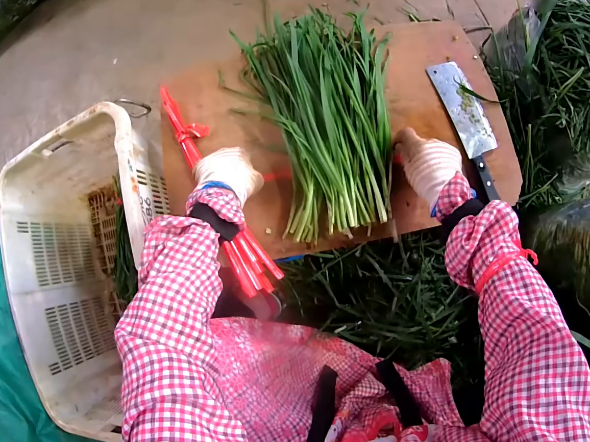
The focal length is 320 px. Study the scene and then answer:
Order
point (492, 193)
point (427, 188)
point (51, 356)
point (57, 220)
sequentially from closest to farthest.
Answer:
point (427, 188) → point (492, 193) → point (51, 356) → point (57, 220)

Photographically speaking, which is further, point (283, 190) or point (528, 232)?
point (528, 232)

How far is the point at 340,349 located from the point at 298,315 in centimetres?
15.0

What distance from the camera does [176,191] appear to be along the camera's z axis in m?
0.488

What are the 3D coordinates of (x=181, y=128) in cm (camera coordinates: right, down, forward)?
(-19.2, -15.5, 49.0)

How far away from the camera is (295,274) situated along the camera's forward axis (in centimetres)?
74.8

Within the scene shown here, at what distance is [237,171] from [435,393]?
0.483m

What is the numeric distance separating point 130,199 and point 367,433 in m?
0.507

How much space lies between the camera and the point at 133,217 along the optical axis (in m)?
0.454

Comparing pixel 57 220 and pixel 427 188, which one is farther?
pixel 57 220

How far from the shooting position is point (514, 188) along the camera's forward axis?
0.446m

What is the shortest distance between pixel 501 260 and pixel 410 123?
0.899 ft

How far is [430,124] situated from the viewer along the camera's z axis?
0.470m

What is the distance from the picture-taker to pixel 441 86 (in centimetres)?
46.0

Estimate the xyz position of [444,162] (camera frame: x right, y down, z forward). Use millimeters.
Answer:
(200, -76, 382)

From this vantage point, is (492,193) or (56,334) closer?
(492,193)

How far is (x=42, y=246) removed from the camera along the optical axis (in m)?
0.628

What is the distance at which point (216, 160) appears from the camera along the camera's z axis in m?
0.404

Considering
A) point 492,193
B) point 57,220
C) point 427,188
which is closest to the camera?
point 427,188

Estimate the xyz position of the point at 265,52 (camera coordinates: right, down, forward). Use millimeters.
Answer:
(-50, -298, 497)

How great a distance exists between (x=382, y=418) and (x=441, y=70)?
56.5 cm

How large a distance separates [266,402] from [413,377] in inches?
11.43

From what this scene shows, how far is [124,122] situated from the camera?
466 mm
